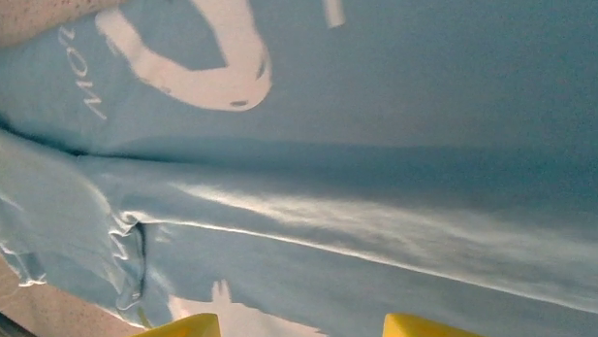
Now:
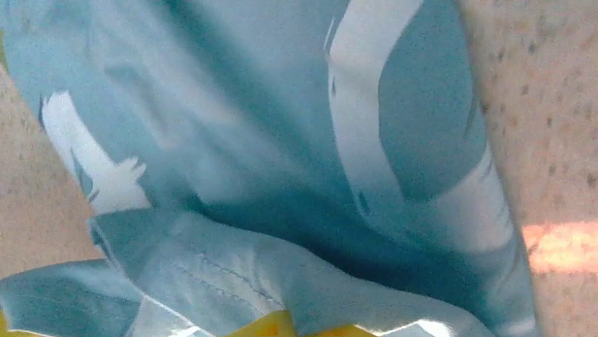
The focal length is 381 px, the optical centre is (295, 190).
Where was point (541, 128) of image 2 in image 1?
out of view
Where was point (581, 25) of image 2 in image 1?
out of view
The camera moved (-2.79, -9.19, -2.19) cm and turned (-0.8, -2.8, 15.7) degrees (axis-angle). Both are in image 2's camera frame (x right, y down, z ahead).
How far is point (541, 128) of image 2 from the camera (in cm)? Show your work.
Match in image 1: out of view, so can't triangulate
Estimated depth ≈ 10.3 cm
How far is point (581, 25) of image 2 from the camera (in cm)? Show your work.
Match in image 1: out of view, so can't triangulate
Estimated depth ≈ 8.9 cm
